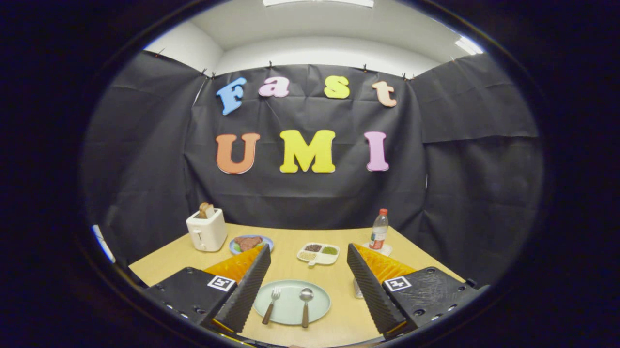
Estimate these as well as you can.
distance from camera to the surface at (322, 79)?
Depth: 93.2 centimetres.
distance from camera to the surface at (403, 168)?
Depth: 95.9 centimetres.
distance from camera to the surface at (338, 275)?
Depth: 42.1 centimetres.
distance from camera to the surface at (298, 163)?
Depth: 96.2 centimetres.
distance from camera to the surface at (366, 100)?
Depth: 95.8 centimetres.
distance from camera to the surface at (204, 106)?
Depth: 84.0 centimetres.
